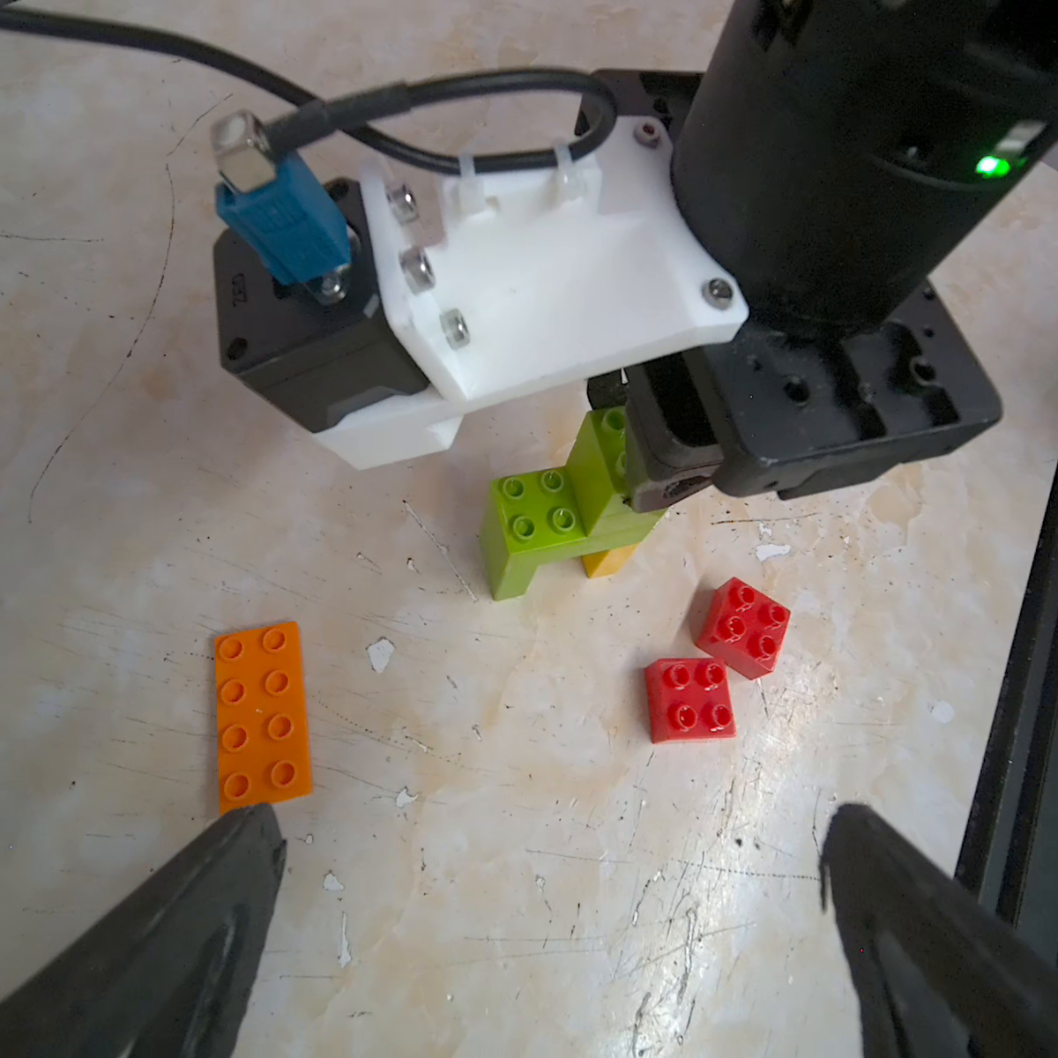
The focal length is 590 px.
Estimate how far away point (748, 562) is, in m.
0.309
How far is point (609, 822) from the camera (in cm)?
24.7
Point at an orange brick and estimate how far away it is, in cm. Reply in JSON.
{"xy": [262, 714], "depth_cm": 23.1}
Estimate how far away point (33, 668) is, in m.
0.232
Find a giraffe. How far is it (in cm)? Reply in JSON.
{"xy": [531, 518], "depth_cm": 23.1}
